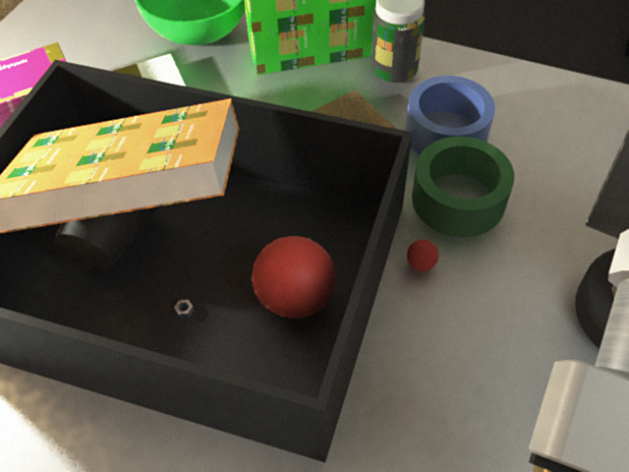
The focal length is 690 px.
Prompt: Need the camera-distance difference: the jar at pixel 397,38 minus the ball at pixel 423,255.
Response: 134 millimeters.

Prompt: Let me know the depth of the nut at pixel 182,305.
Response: 706 millimeters.

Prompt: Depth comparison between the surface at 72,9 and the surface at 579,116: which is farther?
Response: The surface at 72,9.

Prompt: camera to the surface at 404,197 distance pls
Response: 791 millimeters.

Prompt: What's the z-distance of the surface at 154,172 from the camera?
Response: 581 millimeters.

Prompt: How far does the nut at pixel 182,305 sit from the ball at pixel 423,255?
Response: 250 millimeters.

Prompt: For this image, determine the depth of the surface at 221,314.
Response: 703 millimeters.

